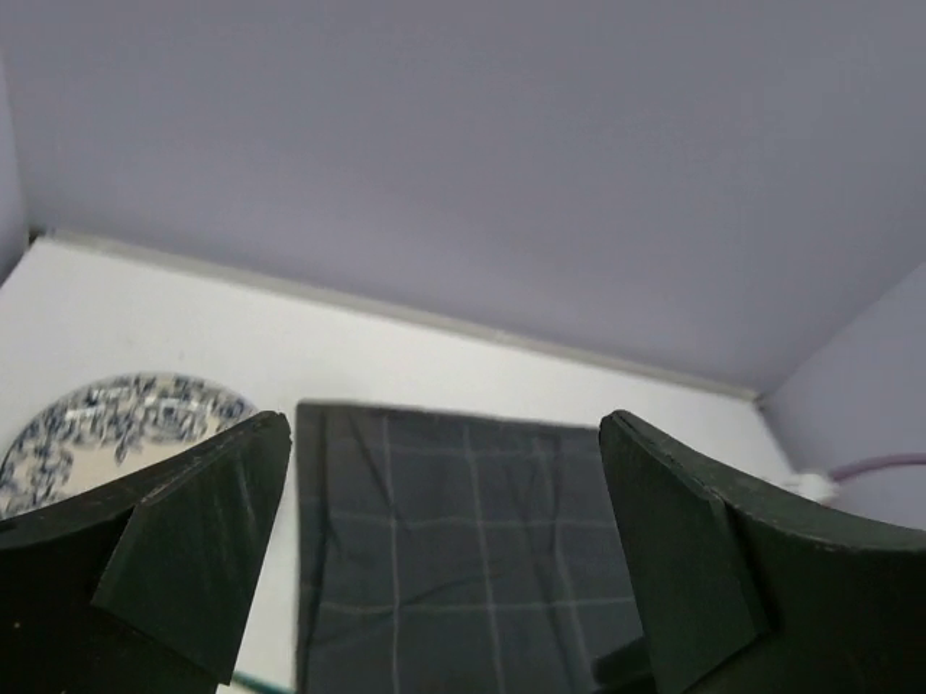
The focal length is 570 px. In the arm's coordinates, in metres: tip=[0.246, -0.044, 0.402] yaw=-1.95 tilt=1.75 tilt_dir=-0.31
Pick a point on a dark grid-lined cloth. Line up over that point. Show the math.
Dark grid-lined cloth: pixel (465, 570)
Going straight down, the gripper lands: below the picture
Error right in the picture ≈ 0.159 m
Error up in the picture ≈ 0.185 m
Picture right, in the arm's axes = (cos(yaw), sin(yaw)) = (cos(-1.95), sin(-1.95)) = (-0.370, -0.929)
Picture up, in the arm's axes = (-sin(yaw), cos(yaw)) = (0.929, -0.370)
Move = error right × picture right + error up × picture up = 0.159 × (-0.370, -0.929) + 0.185 × (0.929, -0.370) = (0.113, -0.216) m
Goal = tip + move = (0.246, -0.044) + (0.113, -0.216) = (0.359, -0.260) m
Length of the move = √(0.113² + (-0.216)²) = 0.244 m
Lined up before the move (within 0.02 m)? 0.244 ≥ 0.02, so no
